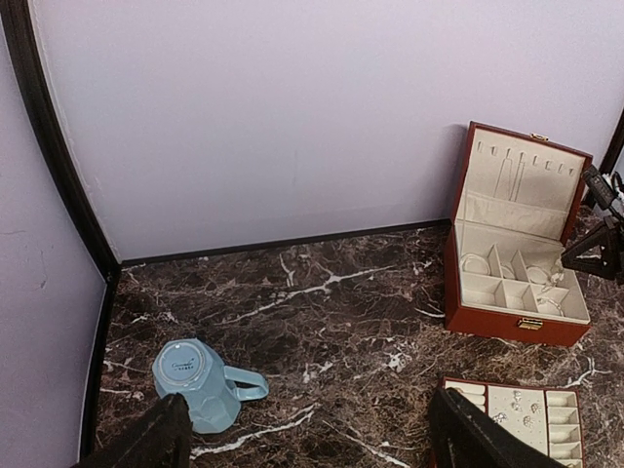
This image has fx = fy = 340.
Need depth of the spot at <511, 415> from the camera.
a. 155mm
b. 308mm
b
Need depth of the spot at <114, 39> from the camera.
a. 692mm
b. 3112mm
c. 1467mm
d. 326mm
d
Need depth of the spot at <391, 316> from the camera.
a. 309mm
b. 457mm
b
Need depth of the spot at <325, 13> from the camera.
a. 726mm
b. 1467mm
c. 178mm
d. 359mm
d
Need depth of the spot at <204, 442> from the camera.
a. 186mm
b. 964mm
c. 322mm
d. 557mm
c
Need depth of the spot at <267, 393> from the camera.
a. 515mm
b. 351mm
b
